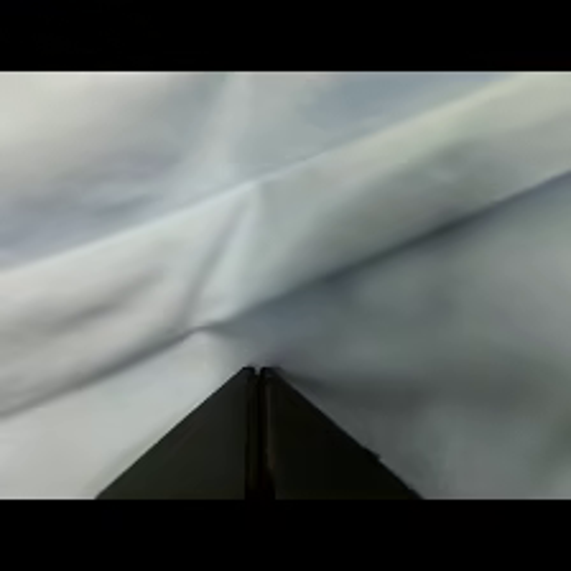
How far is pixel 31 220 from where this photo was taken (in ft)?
0.501

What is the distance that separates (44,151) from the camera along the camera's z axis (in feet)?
0.488

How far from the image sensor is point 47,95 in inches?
5.74
